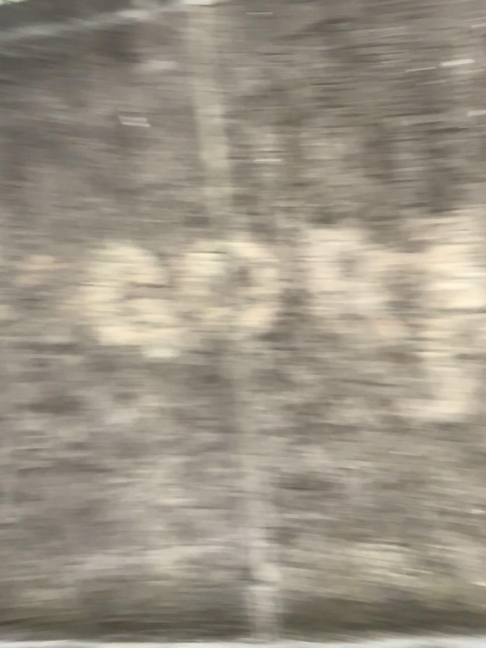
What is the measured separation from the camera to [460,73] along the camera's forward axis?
1946 mm

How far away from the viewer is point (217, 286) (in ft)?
6.51

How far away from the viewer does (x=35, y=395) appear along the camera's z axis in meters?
2.04

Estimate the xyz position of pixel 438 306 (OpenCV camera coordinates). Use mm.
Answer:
(699, -57, 1959)

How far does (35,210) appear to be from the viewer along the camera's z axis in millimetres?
2027

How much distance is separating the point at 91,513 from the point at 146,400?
48 centimetres

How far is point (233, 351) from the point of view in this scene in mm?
1986

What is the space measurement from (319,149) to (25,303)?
1.23m

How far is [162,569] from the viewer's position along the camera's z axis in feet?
6.60

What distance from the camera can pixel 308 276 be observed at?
77.7 inches

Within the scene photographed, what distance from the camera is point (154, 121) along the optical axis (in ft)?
6.52

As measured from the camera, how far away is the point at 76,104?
2.01m

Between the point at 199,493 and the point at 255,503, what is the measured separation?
8.2 inches

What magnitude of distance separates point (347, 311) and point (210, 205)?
0.63 meters

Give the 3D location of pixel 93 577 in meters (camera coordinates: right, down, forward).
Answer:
(-0.56, 0.95, 2.03)

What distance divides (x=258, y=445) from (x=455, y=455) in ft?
2.34

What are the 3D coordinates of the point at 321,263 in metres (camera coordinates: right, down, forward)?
(0.28, -0.21, 1.97)

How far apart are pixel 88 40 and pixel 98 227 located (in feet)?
2.24
